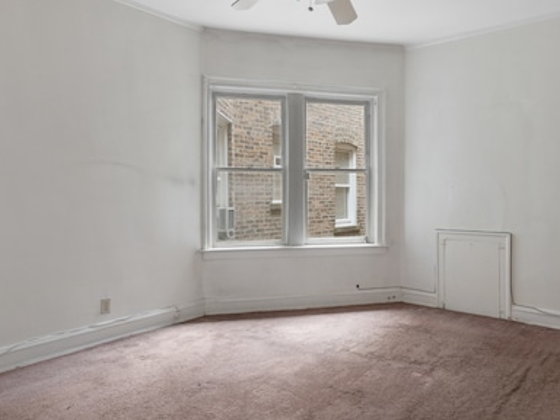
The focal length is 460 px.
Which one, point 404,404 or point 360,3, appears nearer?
point 404,404

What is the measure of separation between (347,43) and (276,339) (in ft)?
9.38

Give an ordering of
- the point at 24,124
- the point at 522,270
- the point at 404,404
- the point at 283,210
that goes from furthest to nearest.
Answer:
the point at 283,210
the point at 522,270
the point at 24,124
the point at 404,404

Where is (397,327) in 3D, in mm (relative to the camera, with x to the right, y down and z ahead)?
(985, 977, 3753)

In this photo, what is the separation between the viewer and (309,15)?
12.4 feet

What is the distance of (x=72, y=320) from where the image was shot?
3418mm

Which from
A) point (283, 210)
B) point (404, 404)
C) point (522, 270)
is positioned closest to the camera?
point (404, 404)

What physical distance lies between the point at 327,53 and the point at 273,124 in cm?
87

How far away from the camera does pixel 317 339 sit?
352 cm

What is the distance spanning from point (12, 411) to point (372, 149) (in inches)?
140

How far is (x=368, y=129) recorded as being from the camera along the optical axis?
15.2ft

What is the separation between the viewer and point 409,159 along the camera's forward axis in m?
4.56

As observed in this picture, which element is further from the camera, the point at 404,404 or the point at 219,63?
the point at 219,63

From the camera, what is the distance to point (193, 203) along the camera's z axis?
4216mm

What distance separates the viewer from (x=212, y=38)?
4.25 metres

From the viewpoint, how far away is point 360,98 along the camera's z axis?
4578 mm

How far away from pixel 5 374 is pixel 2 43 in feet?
6.79

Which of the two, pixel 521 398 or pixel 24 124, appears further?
pixel 24 124

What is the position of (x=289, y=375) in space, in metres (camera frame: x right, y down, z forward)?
(0.07, 1.02, 2.83)

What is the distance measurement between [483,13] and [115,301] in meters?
3.72

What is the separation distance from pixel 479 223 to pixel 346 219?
1.30 metres

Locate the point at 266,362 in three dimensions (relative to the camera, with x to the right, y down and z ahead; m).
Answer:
(-0.08, 1.01, 3.07)

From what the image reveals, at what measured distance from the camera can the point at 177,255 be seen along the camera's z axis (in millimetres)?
4100
